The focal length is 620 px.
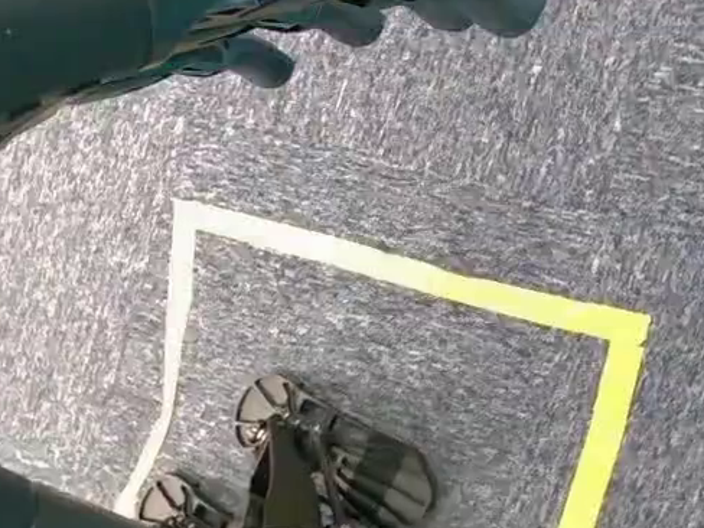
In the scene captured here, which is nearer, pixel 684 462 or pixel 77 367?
pixel 684 462

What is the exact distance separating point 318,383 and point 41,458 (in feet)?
0.587

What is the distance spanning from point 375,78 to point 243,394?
17.4 centimetres

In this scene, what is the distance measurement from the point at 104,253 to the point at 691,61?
311mm

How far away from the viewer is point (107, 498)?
34.0cm

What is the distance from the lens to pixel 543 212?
28.2 centimetres

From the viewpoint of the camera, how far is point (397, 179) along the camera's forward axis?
11.95 inches

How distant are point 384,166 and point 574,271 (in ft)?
0.337

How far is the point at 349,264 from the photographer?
0.308m

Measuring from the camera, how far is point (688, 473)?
254mm

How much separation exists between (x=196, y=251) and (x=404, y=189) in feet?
0.386

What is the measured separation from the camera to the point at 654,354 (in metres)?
0.263

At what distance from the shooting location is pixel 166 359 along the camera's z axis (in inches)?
13.20

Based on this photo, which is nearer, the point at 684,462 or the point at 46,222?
the point at 684,462

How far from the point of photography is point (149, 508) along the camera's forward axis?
12.77 inches

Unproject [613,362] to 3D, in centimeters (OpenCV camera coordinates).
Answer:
(11.4, 4.3, 26.7)

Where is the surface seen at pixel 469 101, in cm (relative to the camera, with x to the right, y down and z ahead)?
(5.6, -7.7, 29.6)

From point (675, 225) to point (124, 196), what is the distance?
282 millimetres

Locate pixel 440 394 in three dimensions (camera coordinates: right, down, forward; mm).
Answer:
(42, 62, 289)

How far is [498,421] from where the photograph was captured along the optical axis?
0.280 metres

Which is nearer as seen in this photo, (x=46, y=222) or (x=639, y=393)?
(x=639, y=393)
